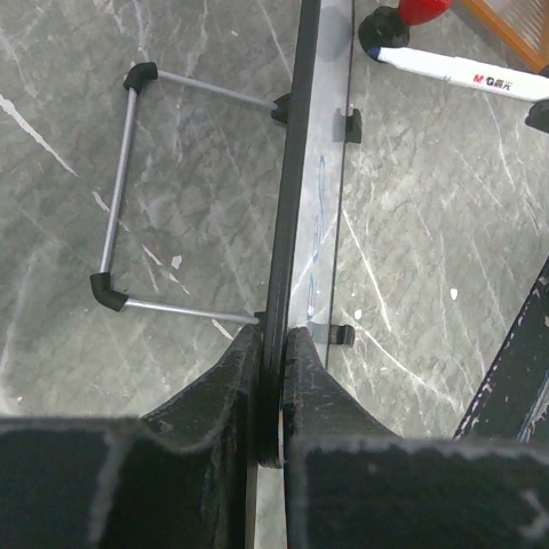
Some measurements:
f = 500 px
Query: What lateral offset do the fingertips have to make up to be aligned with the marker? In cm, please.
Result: right 8.2 cm
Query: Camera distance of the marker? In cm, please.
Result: 18.6 cm
